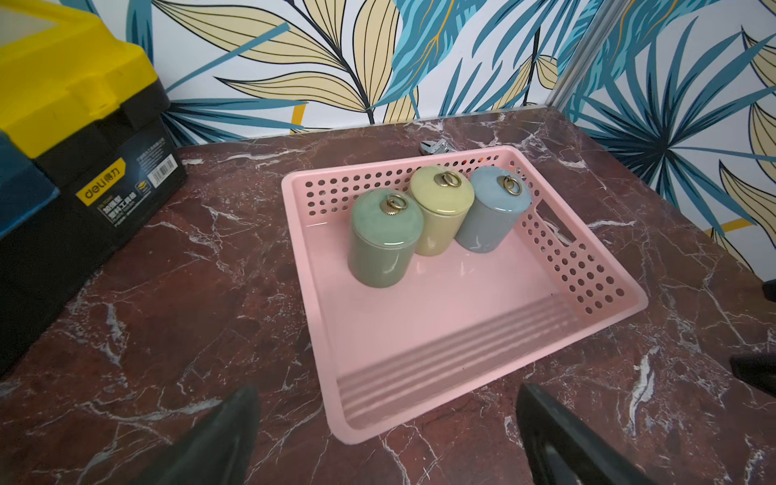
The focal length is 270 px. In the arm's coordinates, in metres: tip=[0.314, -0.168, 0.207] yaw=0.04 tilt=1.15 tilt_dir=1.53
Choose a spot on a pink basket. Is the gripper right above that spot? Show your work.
Pink basket: pixel (413, 342)
Going straight down, the gripper lands at: (358, 432)
Gap right in the picture ~ 0.065 m
Gap up in the picture ~ 0.087 m
Picture right, in the arm's axes = (cos(yaw), sin(yaw)) = (cos(0.04), sin(0.04)) = (0.999, 0.040)
Picture up, in the arm's axes = (-sin(yaw), cos(yaw)) = (-0.040, 0.999)
Move = gap right * picture right + gap up * picture up = 0.065 * (0.999, 0.040) + 0.087 * (-0.040, 0.999) = (0.061, 0.090) m
New position = tip + move = (0.314, -0.168) + (0.061, 0.090) = (0.375, -0.078) m
Distance to move = sqrt(0.061**2 + 0.090**2) = 0.109 m
Lined up (within 0.02 m)? 0.109 >= 0.02, so no
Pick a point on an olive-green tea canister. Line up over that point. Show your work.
Olive-green tea canister: pixel (386, 218)
Going straight down, the gripper lands at: (358, 432)
Gap right in the picture ~ 0.017 m
Gap up in the picture ~ 0.171 m
Picture right, in the arm's axes = (cos(yaw), sin(yaw)) = (cos(0.04), sin(0.04)) = (0.999, 0.040)
Picture up, in the arm's axes = (-sin(yaw), cos(yaw)) = (-0.040, 0.999)
Move = gap right * picture right + gap up * picture up = 0.017 * (0.999, 0.040) + 0.171 * (-0.040, 0.999) = (0.010, 0.172) m
New position = tip + move = (0.314, -0.168) + (0.010, 0.172) = (0.324, 0.004) m
Distance to move = sqrt(0.010**2 + 0.172**2) = 0.172 m
Already lined up (within 0.02 m)? 0.172 >= 0.02, so no
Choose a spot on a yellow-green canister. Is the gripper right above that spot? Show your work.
Yellow-green canister: pixel (440, 189)
Going straight down, the gripper lands at: (358, 432)
Gap right in the picture ~ 0.080 m
Gap up in the picture ~ 0.220 m
Picture right, in the arm's axes = (cos(yaw), sin(yaw)) = (cos(0.04), sin(0.04)) = (0.999, 0.040)
Picture up, in the arm's axes = (-sin(yaw), cos(yaw)) = (-0.040, 0.999)
Move = gap right * picture right + gap up * picture up = 0.080 * (0.999, 0.040) + 0.220 * (-0.040, 0.999) = (0.071, 0.223) m
New position = tip + move = (0.314, -0.168) + (0.071, 0.223) = (0.385, 0.055) m
Distance to move = sqrt(0.071**2 + 0.223**2) = 0.234 m
Lined up (within 0.02 m)? 0.234 >= 0.02, so no
